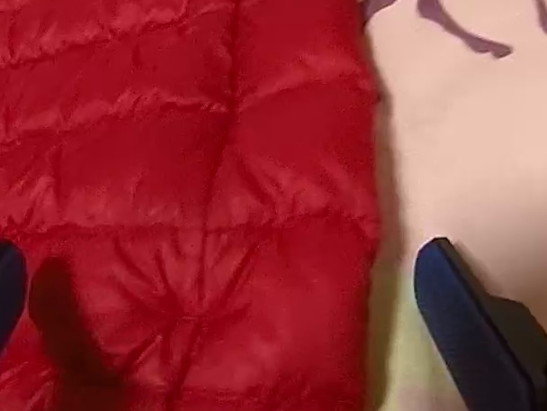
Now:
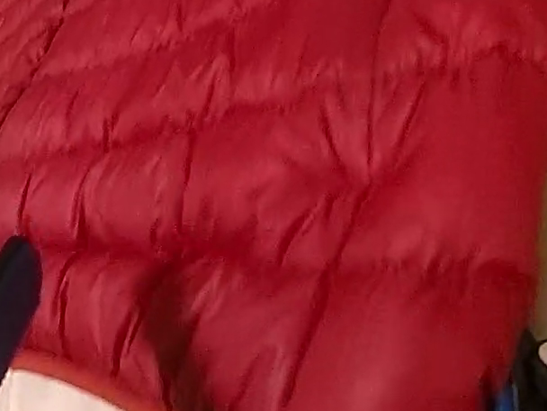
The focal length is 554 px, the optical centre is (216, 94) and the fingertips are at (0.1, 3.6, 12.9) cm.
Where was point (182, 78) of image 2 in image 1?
[6, 183]
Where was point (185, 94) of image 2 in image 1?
[9, 199]
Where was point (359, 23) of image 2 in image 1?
[191, 170]
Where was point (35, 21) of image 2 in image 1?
out of view
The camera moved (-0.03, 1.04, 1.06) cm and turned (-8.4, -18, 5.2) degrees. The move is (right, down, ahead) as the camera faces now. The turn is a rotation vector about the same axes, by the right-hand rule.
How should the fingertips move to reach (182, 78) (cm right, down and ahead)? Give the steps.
Same point in image 1: (6, 183)
Lens distortion: too large to triangulate
Depth by eye ≈ 15.0 cm
Right of the camera = (x - centre x) · depth / focal length = (182 - 216) · 15.0 / 554 = -0.9 cm
Down from the camera = (y - centre y) · depth / focal length = (78 - 94) · 15.0 / 554 = -0.4 cm
Offset = (right, down, depth) - fingertips = (-0.9, -0.4, 15.0) - (0.1, 3.6, 12.9) = (-1.0, -4.0, 2.1) cm
Between the fingers? no
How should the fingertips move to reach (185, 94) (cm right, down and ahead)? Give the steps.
Same point in image 1: (9, 199)
Lens distortion: too large to triangulate
Depth by eye ≈ 14.6 cm
Right of the camera = (x - centre x) · depth / focal length = (185 - 216) · 14.6 / 554 = -0.8 cm
Down from the camera = (y - centre y) · depth / focal length = (94 - 94) · 14.6 / 554 = 0.0 cm
Offset = (right, down, depth) - fingertips = (-0.8, 0.0, 14.6) - (0.1, 3.6, 12.9) = (-0.9, -3.6, 1.7) cm
Between the fingers? no
